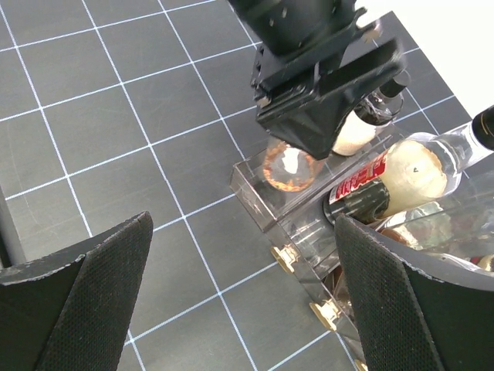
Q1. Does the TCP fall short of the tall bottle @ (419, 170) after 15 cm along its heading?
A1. no

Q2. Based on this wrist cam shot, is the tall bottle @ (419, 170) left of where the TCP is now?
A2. no

